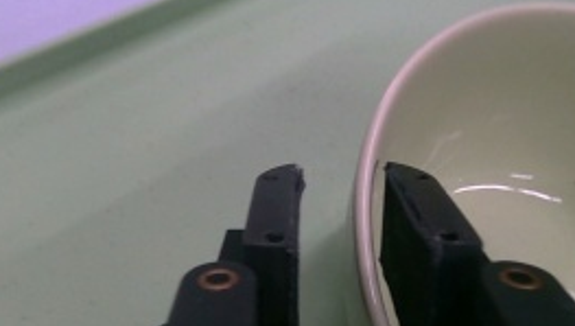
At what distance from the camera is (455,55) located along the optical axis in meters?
0.098

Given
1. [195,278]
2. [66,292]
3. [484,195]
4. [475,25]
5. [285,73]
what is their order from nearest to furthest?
[195,278] → [475,25] → [66,292] → [484,195] → [285,73]

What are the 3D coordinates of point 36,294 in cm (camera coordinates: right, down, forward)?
(-6.7, 3.5, 12.5)

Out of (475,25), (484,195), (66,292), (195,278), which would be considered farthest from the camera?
(484,195)

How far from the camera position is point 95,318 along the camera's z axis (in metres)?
0.125

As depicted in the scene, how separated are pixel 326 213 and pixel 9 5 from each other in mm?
134

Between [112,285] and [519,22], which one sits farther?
[112,285]

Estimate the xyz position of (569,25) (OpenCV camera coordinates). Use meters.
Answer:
(0.060, -0.029, 0.101)

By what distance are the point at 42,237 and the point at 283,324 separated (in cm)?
9.0

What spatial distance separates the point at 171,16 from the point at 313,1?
0.059 m

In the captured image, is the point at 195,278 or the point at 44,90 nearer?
the point at 195,278

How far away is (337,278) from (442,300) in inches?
2.87

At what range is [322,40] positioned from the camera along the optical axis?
0.605 ft

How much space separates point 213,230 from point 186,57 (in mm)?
65

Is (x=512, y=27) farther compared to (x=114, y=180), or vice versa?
(x=114, y=180)

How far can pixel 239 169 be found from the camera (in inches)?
5.99

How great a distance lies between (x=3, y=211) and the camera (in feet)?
0.437

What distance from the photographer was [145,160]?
0.148 m

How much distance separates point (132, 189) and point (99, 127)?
2.4 cm

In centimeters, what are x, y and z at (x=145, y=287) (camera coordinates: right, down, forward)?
(-3.9, 3.4, 13.0)

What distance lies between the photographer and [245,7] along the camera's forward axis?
185mm

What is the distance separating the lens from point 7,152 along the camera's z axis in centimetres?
14.2

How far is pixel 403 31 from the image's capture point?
195 mm
